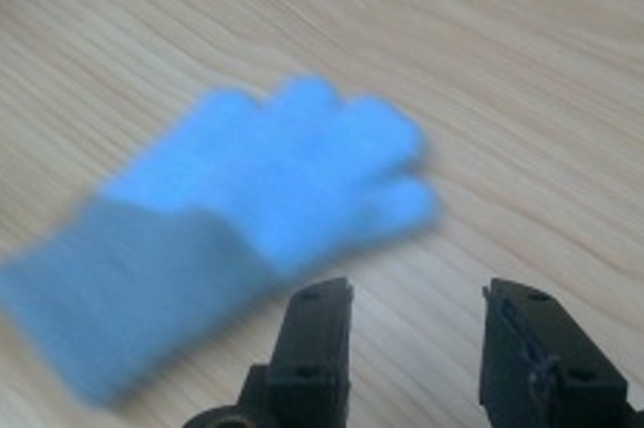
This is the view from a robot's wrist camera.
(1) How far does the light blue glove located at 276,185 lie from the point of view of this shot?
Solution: 18.5 centimeters
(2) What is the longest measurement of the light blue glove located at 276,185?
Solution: 12.9 centimeters
